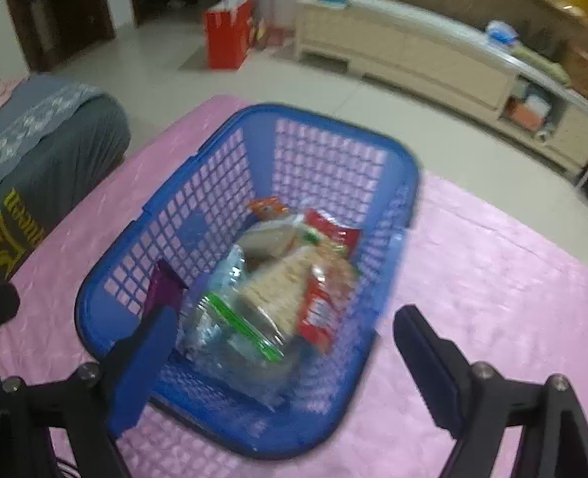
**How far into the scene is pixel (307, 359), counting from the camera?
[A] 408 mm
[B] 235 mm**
B

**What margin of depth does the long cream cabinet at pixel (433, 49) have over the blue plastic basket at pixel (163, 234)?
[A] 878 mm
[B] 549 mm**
A

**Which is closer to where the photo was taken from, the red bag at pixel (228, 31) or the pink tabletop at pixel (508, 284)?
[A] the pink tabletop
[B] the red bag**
A

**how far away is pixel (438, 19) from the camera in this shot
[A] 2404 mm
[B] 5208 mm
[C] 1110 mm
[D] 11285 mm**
C

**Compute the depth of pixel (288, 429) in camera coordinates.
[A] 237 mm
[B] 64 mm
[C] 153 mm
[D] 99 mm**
C

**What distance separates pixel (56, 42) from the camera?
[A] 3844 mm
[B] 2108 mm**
B

